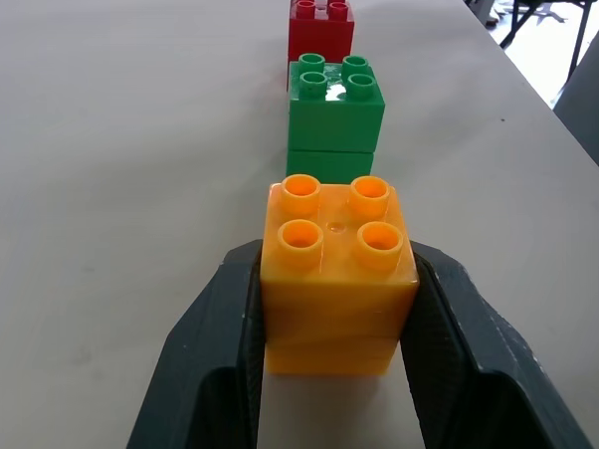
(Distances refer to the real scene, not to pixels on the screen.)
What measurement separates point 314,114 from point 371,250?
0.076 m

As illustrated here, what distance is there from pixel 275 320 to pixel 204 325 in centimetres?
2.1

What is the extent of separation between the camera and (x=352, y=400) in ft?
0.294

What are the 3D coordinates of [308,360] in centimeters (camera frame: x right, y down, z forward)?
(0.2, 3.3, 9.3)

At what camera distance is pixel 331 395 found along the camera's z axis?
0.296 ft

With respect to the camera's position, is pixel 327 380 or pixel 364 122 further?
pixel 364 122

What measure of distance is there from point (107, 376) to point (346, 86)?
0.117m

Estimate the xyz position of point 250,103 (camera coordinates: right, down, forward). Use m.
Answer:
(-0.025, -0.061, 0.199)

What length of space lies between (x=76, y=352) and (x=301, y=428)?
6.3 centimetres

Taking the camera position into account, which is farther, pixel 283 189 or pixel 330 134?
pixel 330 134

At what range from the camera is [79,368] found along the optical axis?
9.9 cm

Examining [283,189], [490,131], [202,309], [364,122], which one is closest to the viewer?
[202,309]

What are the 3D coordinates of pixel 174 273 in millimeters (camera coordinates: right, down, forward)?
(-38, 15, 120)

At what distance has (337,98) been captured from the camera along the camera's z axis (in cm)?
13.8

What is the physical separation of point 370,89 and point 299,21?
0.294 feet

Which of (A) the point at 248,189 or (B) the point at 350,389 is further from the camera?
(A) the point at 248,189

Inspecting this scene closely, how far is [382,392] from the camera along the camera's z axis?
0.090 meters

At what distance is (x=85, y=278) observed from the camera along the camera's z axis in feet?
0.390

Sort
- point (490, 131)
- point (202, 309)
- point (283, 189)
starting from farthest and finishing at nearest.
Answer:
point (490, 131), point (283, 189), point (202, 309)

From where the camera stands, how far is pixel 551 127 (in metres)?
0.197

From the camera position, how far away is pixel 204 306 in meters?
0.068

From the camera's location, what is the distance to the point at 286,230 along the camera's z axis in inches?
3.10

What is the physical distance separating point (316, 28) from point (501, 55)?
0.144 m
